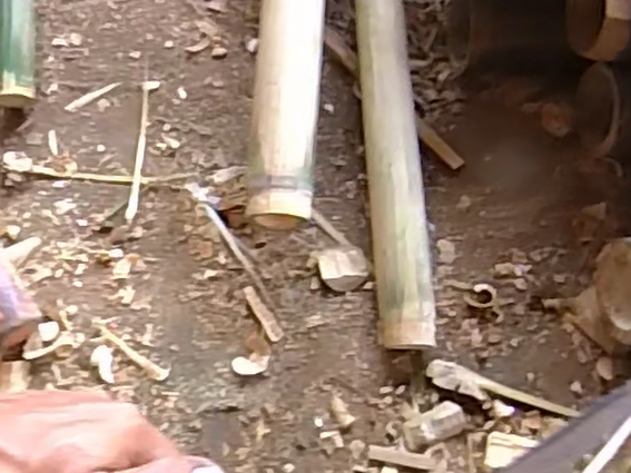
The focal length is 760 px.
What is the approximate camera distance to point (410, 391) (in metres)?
0.499

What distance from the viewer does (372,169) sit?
52.1 centimetres

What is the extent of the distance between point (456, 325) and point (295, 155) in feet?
0.528

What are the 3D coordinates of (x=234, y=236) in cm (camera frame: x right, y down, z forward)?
(-5.9, 0.0, 53.7)

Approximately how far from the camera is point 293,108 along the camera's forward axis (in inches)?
19.10

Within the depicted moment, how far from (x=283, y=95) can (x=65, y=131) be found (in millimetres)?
188

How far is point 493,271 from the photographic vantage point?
536 millimetres

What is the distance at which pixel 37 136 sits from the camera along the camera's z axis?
56.6cm

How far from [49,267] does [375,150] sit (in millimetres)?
238

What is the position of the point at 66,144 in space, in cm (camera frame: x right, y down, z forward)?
(-18.9, -7.0, 56.4)

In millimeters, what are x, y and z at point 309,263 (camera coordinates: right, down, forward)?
(-5, 18, 532)

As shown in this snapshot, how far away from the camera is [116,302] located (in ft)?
1.673

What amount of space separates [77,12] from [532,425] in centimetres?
46.7

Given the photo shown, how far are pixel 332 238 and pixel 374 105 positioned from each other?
0.318 ft

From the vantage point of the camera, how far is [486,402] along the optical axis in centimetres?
49.3

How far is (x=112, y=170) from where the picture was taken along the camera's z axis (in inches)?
21.85

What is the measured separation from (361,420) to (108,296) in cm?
18.7

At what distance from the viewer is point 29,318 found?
478 mm
